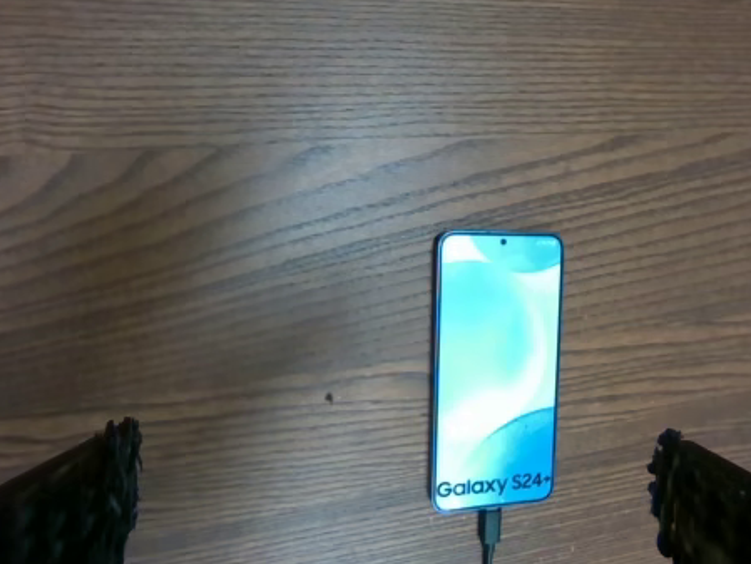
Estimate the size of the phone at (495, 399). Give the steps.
Actual size ≈ 15.6 cm
Edges: (492, 506), (500, 233)
Apparent size = √((500 - 492)² + (506 - 233)²) = 273 px
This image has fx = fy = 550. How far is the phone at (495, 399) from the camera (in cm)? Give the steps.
Depth = focal length · actual size / apparent size = 550 · 15.6 / 273 = 31.4 cm
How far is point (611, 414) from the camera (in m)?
0.338
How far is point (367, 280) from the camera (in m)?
0.292
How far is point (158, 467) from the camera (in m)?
0.272
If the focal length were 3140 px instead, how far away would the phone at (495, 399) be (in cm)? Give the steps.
Depth = focal length · actual size / apparent size = 3140 · 15.6 / 273 = 179.4 cm
